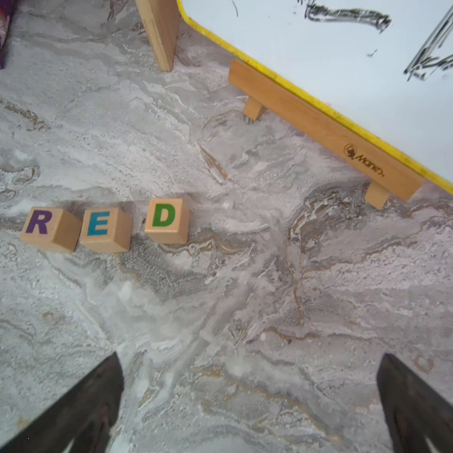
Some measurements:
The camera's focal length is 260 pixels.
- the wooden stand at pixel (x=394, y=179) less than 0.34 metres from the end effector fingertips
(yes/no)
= Yes
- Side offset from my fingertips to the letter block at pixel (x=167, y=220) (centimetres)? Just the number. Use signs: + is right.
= -6.7
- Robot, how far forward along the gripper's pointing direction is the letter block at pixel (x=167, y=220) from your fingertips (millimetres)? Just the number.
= 133
